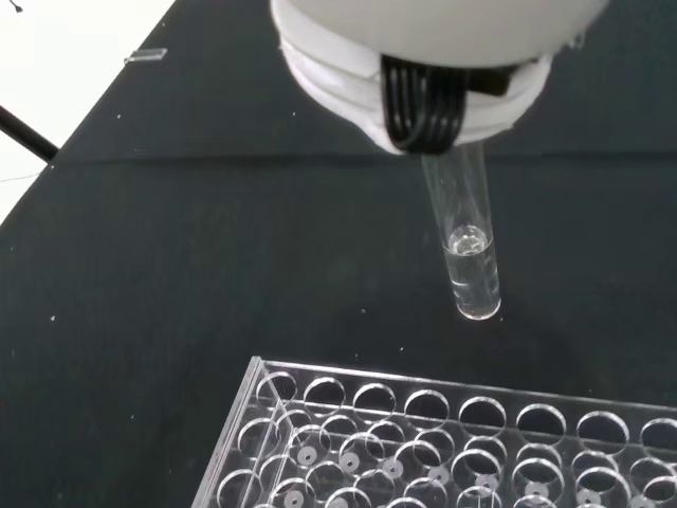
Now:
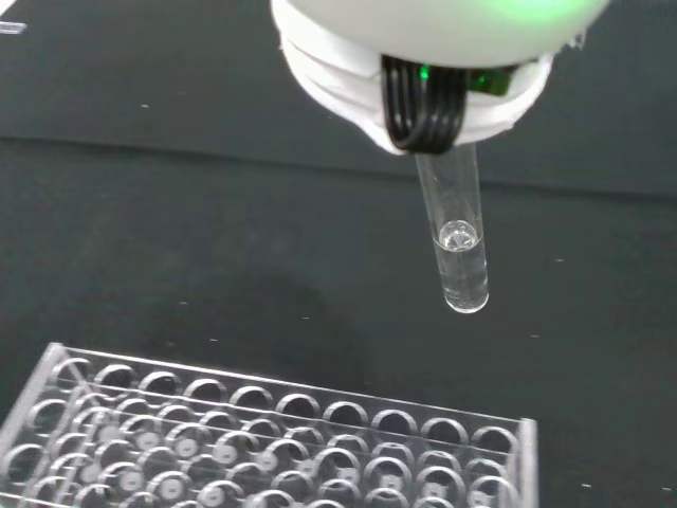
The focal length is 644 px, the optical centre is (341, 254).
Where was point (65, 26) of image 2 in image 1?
[200, 46]
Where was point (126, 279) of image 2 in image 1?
[297, 290]
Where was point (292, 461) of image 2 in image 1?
[520, 485]
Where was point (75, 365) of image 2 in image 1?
[272, 380]
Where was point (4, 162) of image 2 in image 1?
[161, 182]
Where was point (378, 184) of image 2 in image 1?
[555, 169]
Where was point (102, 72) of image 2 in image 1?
[242, 86]
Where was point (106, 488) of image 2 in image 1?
out of view
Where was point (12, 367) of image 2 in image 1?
[195, 387]
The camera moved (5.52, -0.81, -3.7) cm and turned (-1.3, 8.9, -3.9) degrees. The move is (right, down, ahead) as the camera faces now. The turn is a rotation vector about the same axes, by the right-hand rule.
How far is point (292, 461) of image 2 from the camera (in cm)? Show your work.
Same point in image 1: (520, 485)
Lens distortion: small
With the camera's turn undone = (520, 485) rotated by (1.3, -8.9, 3.9) degrees = (400, 470)
Disparity in x = 400 - 292 = 108 px
Pixels from centre = 400 - 341 = 59 px
Depth = (focal length * move right - pixels from centre * move ahead) / disparity = (644 * 5.52 - 59 * (-3.7)) / 108 = (3554.88 - (-218.3)) / 108 = 3773.18 / 108 = 34.9 cm
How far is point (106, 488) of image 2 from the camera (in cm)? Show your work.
Same point in image 1: out of view, so can't triangulate
Depth: about 34.8 cm
